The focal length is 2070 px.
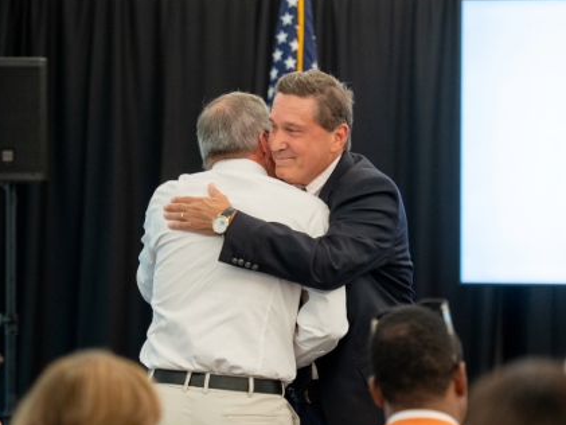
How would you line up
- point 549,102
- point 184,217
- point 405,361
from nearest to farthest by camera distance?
point 405,361, point 184,217, point 549,102

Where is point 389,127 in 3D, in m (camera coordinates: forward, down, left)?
(10.82, -0.45, -0.55)

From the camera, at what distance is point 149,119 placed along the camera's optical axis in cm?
1119

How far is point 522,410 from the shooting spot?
2360 millimetres

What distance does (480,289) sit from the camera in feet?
35.4

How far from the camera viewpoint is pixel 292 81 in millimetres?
6328

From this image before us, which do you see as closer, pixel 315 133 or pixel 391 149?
pixel 315 133

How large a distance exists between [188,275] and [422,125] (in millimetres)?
5185

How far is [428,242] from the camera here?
10772mm

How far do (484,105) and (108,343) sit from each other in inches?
99.1

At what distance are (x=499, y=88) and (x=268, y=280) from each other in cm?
446

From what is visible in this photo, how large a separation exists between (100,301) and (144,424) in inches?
328

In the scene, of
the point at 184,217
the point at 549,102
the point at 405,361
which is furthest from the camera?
the point at 549,102

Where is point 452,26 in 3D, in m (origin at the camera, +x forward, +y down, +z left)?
(10.84, -0.97, -0.88)

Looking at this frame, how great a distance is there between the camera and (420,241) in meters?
10.8

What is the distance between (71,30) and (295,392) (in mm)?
5267

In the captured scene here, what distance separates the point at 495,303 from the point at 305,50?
5.38 ft

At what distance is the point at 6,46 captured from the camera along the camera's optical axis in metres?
11.2

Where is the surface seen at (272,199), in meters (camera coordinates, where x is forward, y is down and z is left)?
(5.82, -0.04, 0.03)

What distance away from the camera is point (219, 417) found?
5.50 m

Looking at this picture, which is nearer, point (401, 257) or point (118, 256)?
point (401, 257)

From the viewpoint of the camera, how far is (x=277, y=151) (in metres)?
6.20

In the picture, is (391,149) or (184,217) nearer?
(184,217)
